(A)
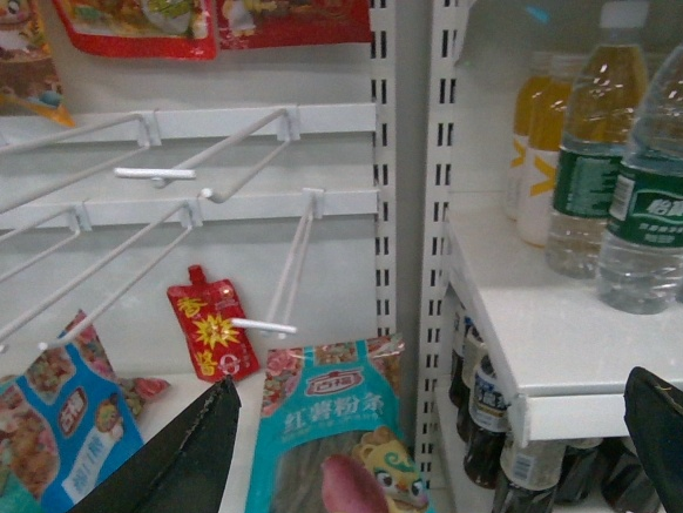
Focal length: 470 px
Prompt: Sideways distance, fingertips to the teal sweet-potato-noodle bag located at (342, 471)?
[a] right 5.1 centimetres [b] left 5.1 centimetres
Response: [b]

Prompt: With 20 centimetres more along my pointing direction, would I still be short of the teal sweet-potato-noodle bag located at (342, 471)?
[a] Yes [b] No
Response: [a]

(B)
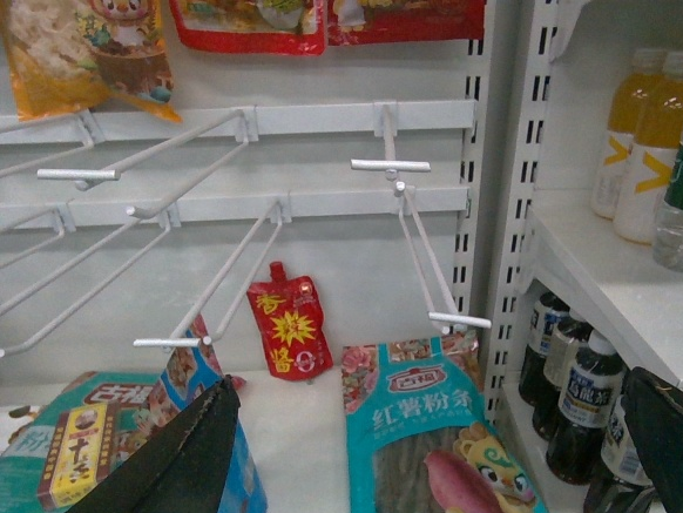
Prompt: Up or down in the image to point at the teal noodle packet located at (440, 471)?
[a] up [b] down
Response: [b]

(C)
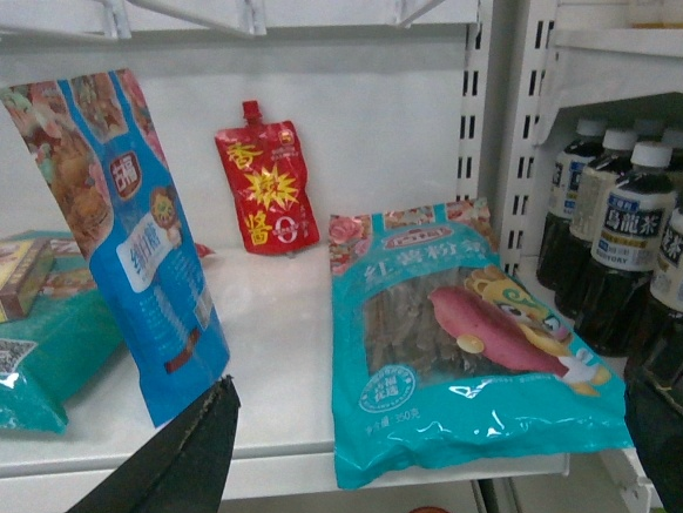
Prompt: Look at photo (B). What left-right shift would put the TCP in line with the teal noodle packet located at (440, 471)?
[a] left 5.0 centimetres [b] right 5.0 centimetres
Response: [b]

